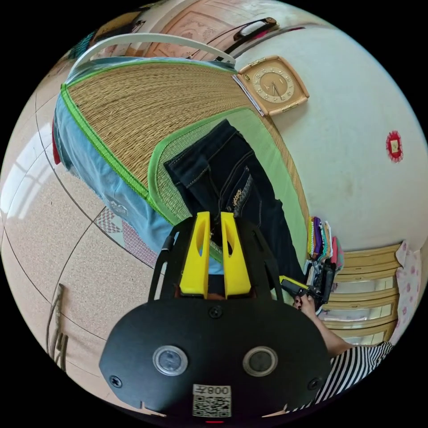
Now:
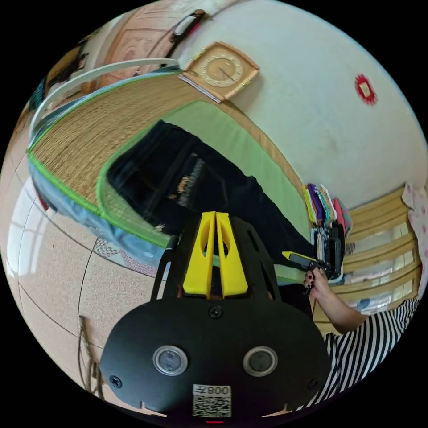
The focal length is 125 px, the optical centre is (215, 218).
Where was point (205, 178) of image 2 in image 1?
[250, 193]
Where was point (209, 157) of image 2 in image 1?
[257, 175]
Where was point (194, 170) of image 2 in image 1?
[246, 185]
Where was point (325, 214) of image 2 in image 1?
[322, 250]
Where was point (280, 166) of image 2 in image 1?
[297, 193]
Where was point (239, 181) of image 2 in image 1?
[271, 203]
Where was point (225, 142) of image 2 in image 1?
[263, 160]
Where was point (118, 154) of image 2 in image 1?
[177, 136]
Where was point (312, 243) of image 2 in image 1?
[304, 273]
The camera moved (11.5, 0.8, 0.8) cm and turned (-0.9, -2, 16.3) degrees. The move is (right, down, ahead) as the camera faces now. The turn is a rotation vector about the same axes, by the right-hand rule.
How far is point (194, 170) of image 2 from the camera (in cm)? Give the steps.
In image 1: (246, 185)
Lens distortion: small
With the camera's turn undone = (246, 185) rotated by (0.9, 2, -16.3) degrees = (240, 175)
Parallax in x = 240 - 194 = 46 px
Pixels from centre = 240 - 215 = 25 px
Depth = (focal length · move right - pixels from centre · move ahead) / parallax = (125 · 11.5 - 25 · 0.8) / 46 = (1437.5 - 20) / 46 = 1417.5 / 46 = 30.8 cm
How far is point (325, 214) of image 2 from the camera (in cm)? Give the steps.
In image 1: (322, 250)
Lens distortion: too large to triangulate
Depth by eye ≈ 97.4 cm
